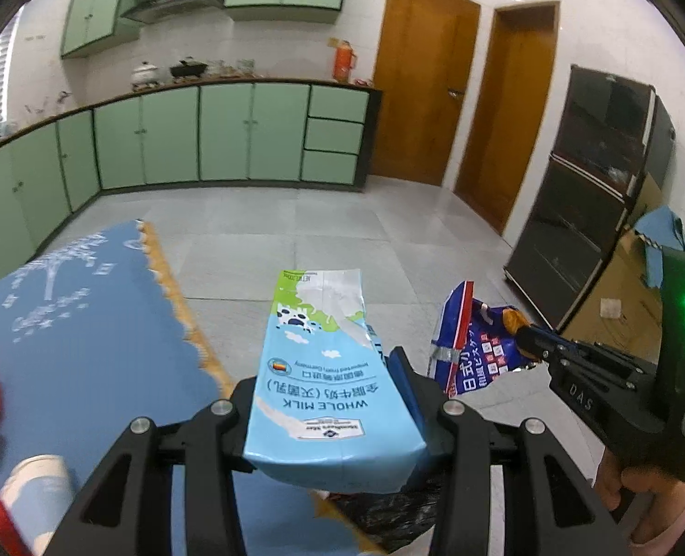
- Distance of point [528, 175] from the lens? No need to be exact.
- 154 cm
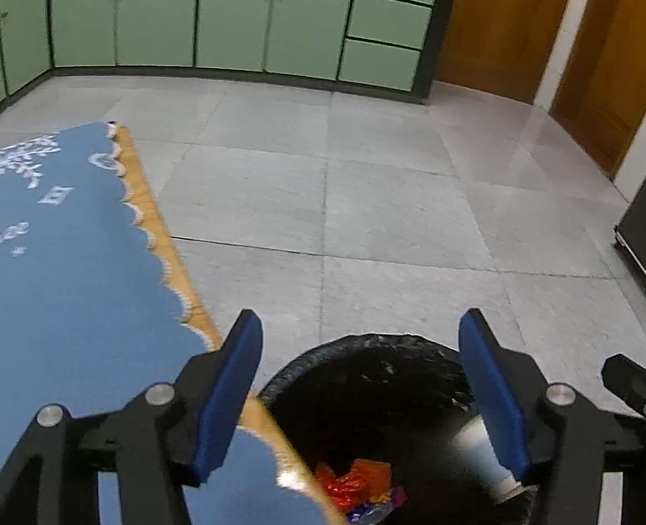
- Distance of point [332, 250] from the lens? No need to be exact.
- 104 cm
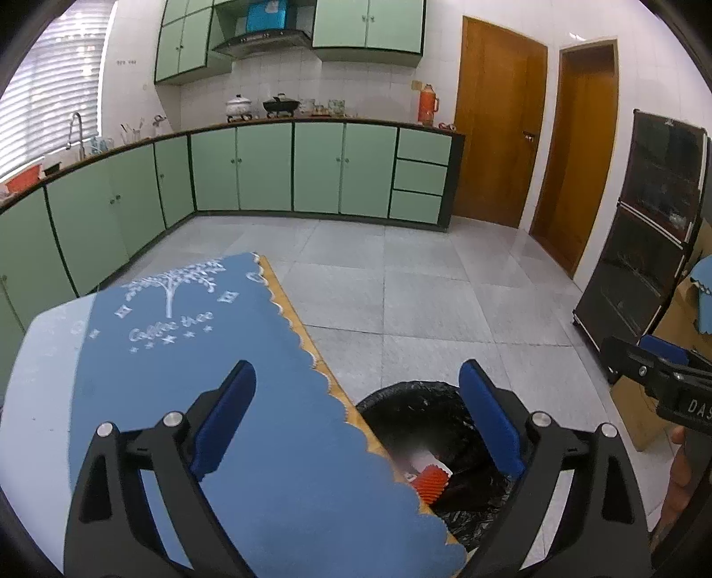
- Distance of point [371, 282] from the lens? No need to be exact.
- 136 cm
